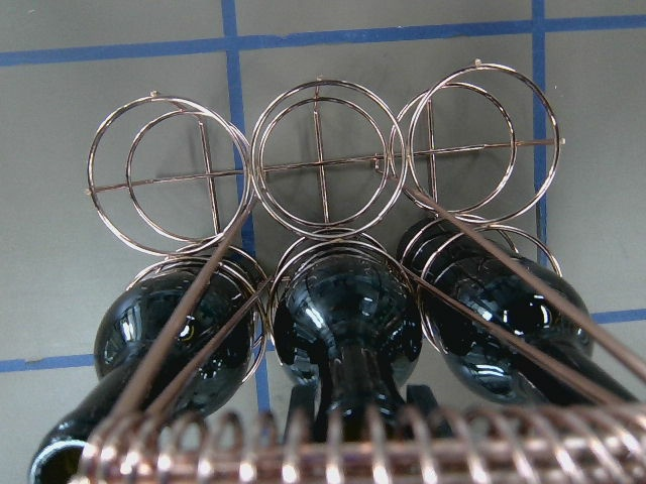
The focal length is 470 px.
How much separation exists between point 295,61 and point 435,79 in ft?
0.353

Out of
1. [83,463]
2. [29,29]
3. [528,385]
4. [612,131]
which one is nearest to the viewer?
[83,463]

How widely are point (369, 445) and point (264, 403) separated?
0.954 ft

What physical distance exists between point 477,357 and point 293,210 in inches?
7.59

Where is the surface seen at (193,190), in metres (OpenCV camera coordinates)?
(-0.105, -0.038, 0.361)

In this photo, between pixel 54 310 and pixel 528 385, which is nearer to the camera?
pixel 528 385

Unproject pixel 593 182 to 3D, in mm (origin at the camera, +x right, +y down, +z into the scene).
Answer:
(212, -46, 374)

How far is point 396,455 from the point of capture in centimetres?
11.4

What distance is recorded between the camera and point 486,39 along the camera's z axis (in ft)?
1.163

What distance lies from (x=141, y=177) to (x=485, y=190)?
26.8 centimetres

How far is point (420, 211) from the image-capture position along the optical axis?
0.369m

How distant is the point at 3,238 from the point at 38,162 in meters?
0.066

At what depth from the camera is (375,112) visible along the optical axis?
1.174ft

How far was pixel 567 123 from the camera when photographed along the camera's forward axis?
14.44 inches

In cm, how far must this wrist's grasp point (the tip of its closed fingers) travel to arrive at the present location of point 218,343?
7.1

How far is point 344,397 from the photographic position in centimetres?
14.1

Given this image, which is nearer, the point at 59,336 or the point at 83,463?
the point at 83,463

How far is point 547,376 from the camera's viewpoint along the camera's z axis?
0.176 meters

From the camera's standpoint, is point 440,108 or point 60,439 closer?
point 60,439

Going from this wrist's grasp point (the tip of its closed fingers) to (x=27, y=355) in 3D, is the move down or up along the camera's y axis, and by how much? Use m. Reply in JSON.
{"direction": "down", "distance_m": 0.034}

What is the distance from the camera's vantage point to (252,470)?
0.342 feet

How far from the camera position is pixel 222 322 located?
21.2 cm

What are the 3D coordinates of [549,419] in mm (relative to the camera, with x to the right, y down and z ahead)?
(77, 63, 162)

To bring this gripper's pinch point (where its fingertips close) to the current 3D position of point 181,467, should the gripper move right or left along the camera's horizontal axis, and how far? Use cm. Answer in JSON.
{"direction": "left", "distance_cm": 4.5}

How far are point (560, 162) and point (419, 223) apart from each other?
125 mm

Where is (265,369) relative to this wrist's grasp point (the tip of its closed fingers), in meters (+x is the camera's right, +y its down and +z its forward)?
(-0.063, 0.048, 0.225)

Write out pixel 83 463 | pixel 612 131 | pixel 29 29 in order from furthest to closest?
pixel 612 131, pixel 29 29, pixel 83 463
